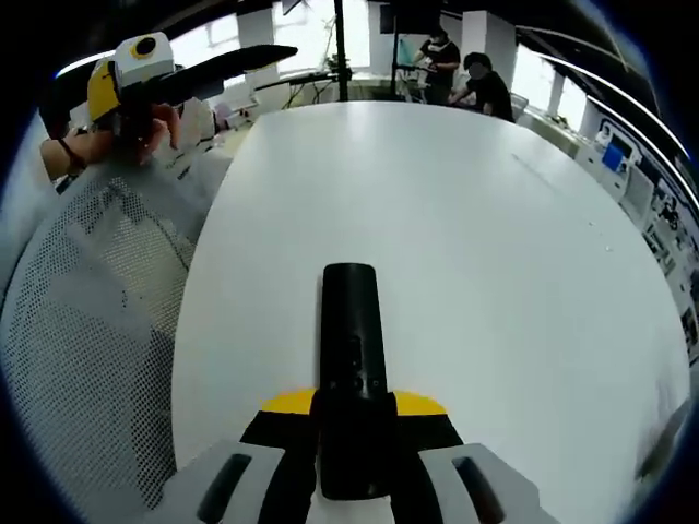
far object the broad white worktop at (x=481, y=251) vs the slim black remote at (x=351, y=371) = broad white worktop
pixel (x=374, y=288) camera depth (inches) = 5.8
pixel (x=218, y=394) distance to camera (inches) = 4.7
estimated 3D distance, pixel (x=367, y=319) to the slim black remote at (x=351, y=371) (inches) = 1.3
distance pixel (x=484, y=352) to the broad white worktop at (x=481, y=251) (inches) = 3.8
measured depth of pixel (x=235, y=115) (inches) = 107.3
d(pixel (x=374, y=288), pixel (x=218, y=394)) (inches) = 5.0
